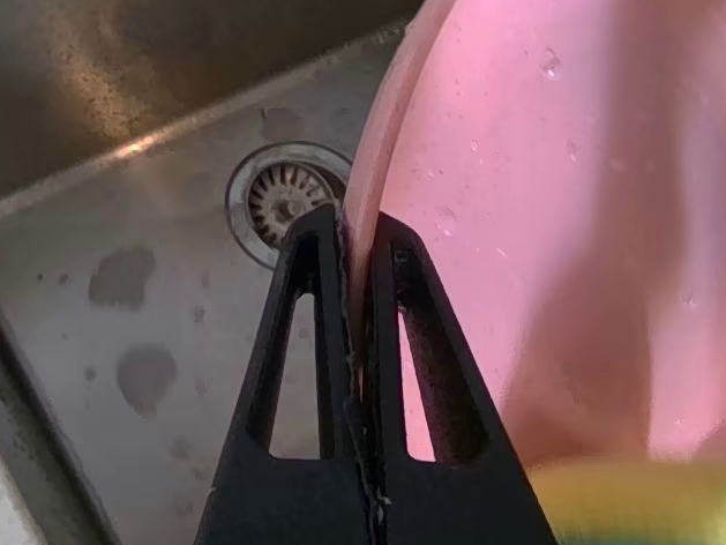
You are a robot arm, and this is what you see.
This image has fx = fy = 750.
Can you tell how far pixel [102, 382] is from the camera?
About 48.9 cm from the camera.
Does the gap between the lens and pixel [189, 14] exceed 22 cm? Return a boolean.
True
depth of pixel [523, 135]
The depth is 17.2 cm.
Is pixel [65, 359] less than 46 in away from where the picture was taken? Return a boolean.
True
